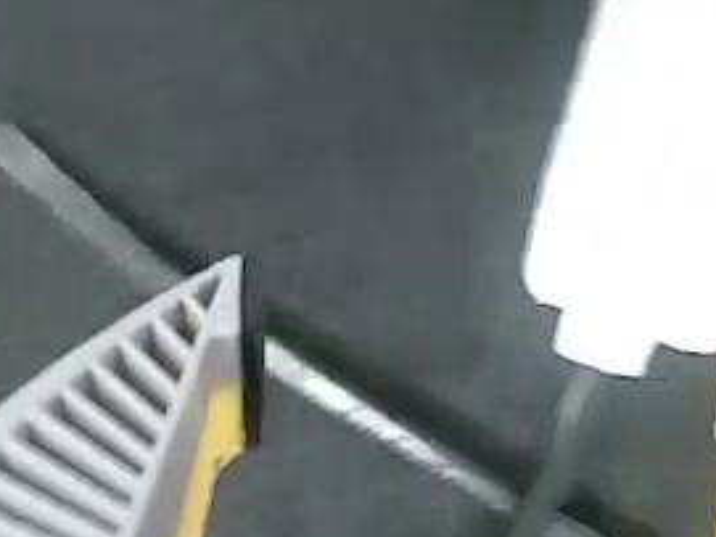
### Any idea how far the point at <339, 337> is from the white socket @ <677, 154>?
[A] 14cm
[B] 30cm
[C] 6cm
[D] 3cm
C

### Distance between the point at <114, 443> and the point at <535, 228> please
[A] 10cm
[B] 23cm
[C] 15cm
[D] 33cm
A

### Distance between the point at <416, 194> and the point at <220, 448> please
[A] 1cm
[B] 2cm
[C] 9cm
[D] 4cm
C

